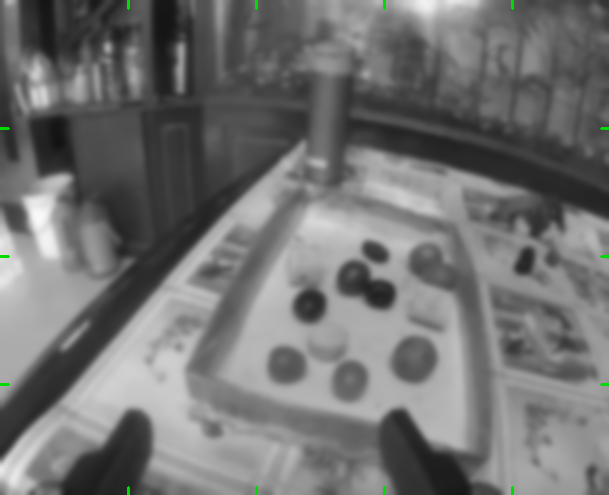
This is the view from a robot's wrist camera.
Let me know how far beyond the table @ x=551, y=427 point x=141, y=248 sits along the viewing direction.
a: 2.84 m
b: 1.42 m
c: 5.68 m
b: 1.42 m
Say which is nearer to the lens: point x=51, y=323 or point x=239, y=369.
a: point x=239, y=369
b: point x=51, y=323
a: point x=239, y=369
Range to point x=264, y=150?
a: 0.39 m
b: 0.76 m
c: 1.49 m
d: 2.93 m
c: 1.49 m
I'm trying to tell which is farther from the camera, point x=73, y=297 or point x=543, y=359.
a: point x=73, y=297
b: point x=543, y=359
a: point x=73, y=297
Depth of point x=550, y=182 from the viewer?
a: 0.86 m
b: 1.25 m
b: 1.25 m
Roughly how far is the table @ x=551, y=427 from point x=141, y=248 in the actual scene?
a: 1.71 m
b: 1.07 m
a: 1.71 m
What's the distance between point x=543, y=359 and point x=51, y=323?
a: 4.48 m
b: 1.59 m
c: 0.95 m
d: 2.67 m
b: 1.59 m
